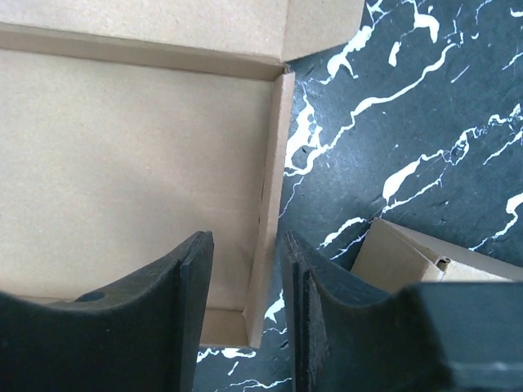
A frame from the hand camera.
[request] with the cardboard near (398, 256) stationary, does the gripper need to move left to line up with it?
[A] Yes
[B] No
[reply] B
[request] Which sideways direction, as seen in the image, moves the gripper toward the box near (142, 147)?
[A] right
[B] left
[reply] B
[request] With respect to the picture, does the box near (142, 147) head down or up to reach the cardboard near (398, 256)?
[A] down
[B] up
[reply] A
